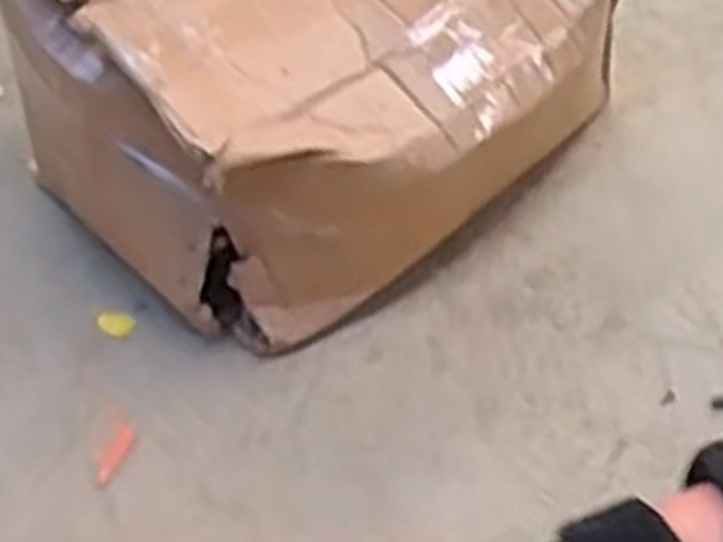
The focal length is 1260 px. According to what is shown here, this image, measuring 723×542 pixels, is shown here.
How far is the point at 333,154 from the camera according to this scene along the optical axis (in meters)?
0.92

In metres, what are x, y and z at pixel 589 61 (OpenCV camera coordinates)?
(0.191, -0.176, 1.043)

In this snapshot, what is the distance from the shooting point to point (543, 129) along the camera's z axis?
1049 millimetres

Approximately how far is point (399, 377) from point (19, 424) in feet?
0.95

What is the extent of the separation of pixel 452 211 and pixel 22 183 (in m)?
0.41

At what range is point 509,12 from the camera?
1004mm

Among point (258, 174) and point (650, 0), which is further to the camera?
point (650, 0)

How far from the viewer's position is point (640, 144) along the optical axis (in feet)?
3.71

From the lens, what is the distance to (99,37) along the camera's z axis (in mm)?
919

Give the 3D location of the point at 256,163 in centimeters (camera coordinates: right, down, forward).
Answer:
(-7.2, -7.5, 90.2)

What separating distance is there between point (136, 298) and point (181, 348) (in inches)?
2.62

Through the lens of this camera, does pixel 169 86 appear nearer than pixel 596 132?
Yes

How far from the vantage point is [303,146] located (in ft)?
3.02

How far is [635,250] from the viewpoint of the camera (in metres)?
1.06

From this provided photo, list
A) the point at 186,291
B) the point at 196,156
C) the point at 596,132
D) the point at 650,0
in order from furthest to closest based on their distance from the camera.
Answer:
the point at 650,0
the point at 596,132
the point at 186,291
the point at 196,156

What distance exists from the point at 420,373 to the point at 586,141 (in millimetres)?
295

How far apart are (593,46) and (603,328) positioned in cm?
23.6

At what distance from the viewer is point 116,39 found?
915 mm

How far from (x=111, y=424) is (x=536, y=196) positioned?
16.02 inches

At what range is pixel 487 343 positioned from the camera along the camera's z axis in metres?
1.01

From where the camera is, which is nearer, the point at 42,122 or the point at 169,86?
the point at 169,86

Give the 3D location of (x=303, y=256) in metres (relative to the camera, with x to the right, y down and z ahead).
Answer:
(-0.043, -0.011, 0.966)

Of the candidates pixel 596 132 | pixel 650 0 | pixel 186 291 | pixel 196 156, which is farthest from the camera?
pixel 650 0
